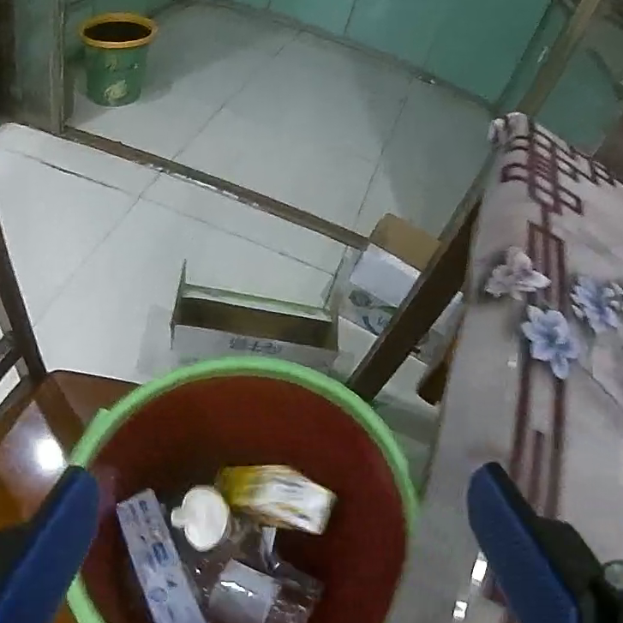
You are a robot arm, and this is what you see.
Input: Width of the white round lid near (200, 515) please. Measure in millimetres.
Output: 45 millimetres.
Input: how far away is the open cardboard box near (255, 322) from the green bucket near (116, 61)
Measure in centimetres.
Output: 107.4 centimetres.
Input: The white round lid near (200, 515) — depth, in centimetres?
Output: 38.4 centimetres.
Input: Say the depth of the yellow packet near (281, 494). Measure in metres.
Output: 0.377 metres.
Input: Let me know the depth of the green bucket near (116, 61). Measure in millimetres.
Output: 1489 millimetres.
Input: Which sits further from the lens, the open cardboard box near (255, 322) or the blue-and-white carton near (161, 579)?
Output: The open cardboard box.
